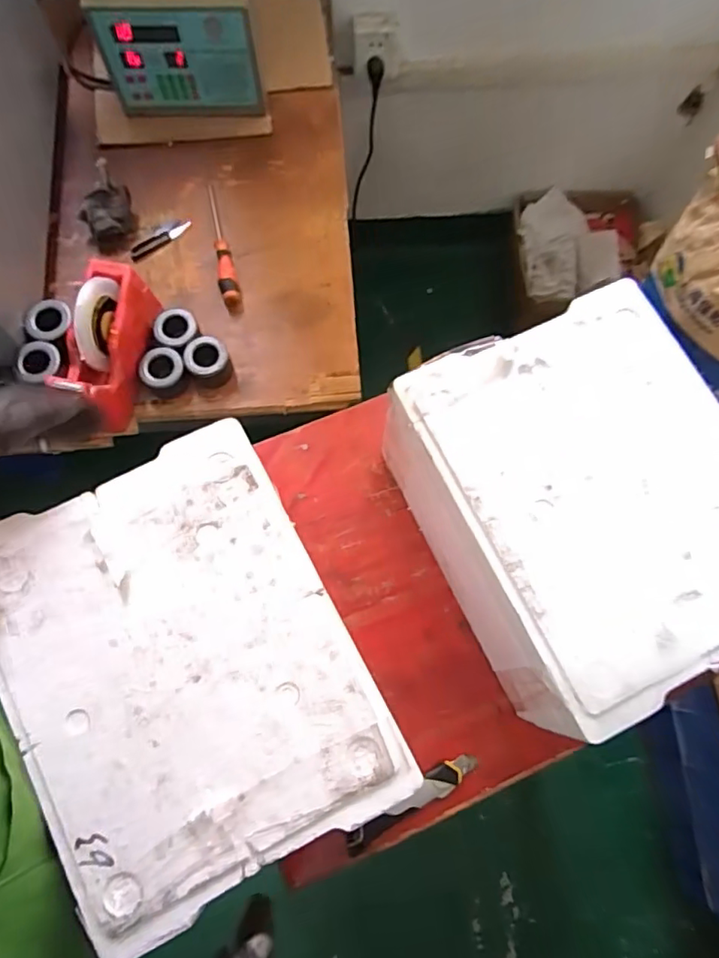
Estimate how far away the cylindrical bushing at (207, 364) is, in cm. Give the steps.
Opposite edges: (207, 335), (207, 386)
Real size ≈ 7.3 cm
Apparent size = 386 - 335 = 51 px
Focal length ≈ 550 px
Distance = focal length · real size / apparent size = 550 · 7.3 / 51 = 78.7 cm
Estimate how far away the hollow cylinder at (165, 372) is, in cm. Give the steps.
Opposite edges: (161, 346), (161, 397)
Real size ≈ 7.1 cm
Apparent size = 397 - 346 = 51 px
Distance = focal length · real size / apparent size = 550 · 7.1 / 51 = 76.6 cm
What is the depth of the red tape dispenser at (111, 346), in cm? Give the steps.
Opposite edges: (95, 258), (113, 434)
Real size ≈ 23.7 cm
Apparent size = √((113 - 95)² + (434 - 258)²) = 177 px
Distance = focal length · real size / apparent size = 550 · 23.7 / 177 = 73.6 cm
